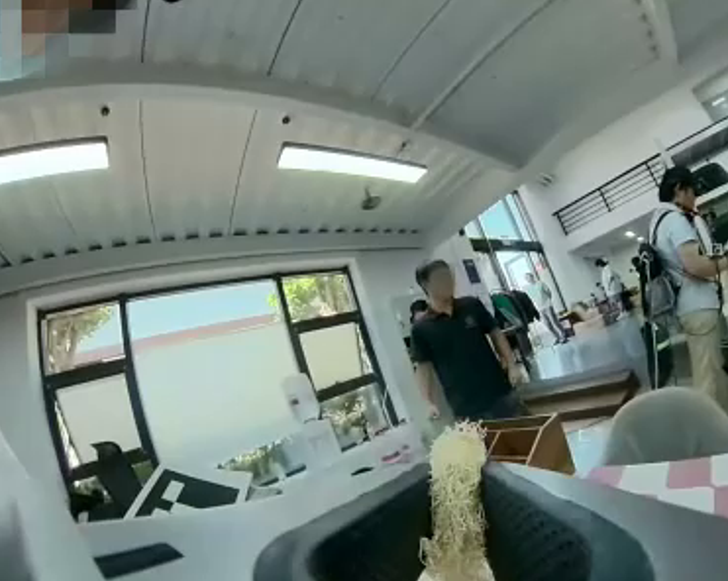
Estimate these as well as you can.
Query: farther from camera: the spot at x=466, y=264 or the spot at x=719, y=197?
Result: The spot at x=466, y=264.
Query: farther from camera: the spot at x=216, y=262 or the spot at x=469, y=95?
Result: The spot at x=216, y=262.
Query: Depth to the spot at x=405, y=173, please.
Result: Approximately 7.9 feet.
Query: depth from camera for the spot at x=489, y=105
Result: Approximately 7.3 feet.
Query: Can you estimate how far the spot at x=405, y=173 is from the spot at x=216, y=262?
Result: Approximately 7.1 feet.
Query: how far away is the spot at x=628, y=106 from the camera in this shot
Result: Approximately 6.1 feet.
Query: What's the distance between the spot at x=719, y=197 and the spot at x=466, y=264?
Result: Approximately 12.3 feet.
